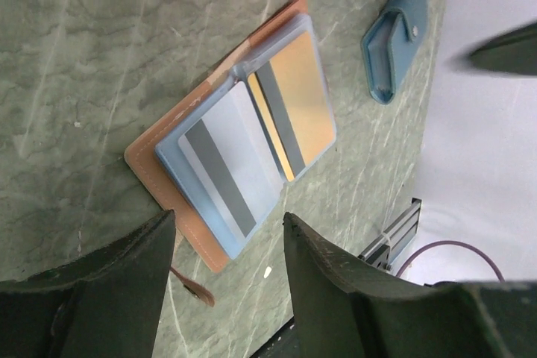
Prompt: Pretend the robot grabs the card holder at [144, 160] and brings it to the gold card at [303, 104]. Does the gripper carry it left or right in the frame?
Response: right

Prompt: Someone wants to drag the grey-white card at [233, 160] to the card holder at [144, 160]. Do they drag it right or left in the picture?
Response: left

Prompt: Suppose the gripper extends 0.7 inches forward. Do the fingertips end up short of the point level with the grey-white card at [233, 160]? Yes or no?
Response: yes

